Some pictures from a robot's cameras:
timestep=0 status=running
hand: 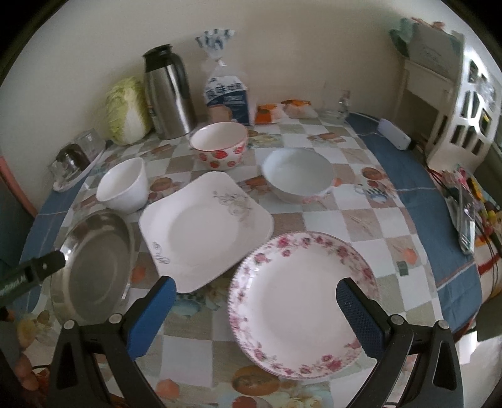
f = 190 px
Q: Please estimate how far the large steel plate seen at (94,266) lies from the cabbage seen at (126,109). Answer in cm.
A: 42 centimeters
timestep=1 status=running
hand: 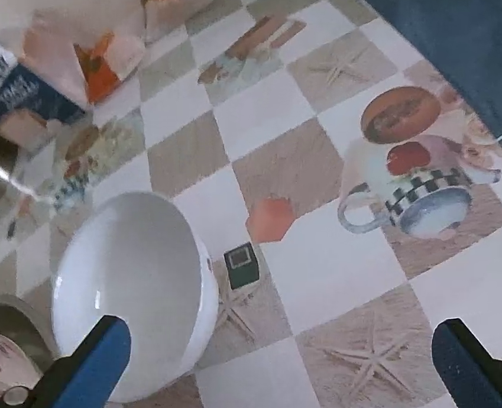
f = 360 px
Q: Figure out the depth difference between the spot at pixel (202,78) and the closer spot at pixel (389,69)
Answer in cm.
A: 8 centimeters
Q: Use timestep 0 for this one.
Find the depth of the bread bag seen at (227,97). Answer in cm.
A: 41 centimeters
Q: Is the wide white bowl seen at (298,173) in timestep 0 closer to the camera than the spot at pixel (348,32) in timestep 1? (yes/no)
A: No
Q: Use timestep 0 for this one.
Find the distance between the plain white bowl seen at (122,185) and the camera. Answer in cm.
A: 35 centimeters
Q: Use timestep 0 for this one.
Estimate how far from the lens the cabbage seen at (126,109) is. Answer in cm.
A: 38 centimeters
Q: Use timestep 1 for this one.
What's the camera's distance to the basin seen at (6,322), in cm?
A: 22 centimeters
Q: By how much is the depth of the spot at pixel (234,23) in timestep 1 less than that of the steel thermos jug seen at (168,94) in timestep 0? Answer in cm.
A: 5 centimeters
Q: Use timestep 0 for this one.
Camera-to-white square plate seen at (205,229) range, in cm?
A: 28 centimeters
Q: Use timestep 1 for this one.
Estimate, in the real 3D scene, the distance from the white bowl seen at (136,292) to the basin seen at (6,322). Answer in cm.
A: 12 centimeters
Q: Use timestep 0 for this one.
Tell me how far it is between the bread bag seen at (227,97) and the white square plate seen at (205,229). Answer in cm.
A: 35 centimeters
